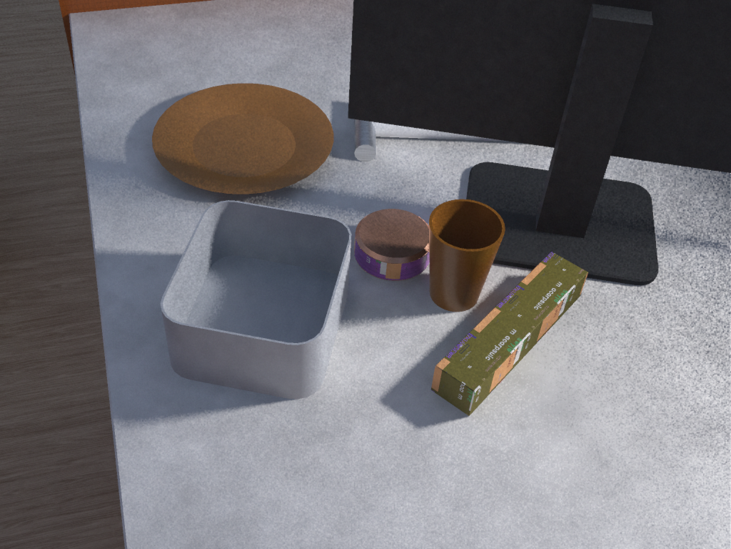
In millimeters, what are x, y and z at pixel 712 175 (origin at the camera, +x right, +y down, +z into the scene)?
(437, -125, 1105)

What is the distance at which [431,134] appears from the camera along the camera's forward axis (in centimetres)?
111.0

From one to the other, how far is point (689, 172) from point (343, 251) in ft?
1.590

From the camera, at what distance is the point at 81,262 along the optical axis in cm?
219.5

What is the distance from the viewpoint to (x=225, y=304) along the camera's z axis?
90.8cm

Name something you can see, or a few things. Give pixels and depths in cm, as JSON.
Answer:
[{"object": "monitor", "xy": [560, 101], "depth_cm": 90.6}, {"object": "plate", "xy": [243, 138], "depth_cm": 109.9}]

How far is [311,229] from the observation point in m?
0.909

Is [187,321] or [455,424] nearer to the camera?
[455,424]

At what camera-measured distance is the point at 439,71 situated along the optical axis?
2.965ft

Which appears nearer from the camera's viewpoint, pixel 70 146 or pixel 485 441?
pixel 485 441

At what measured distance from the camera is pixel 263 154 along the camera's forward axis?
1.080 metres

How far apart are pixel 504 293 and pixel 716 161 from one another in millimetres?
262

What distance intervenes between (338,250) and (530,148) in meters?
0.343

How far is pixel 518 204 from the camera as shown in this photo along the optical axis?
3.385ft

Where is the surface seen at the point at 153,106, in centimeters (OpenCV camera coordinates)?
(-27.6, -21.9, 114.2)

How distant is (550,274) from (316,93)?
1.459 ft

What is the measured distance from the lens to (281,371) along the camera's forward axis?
0.806m
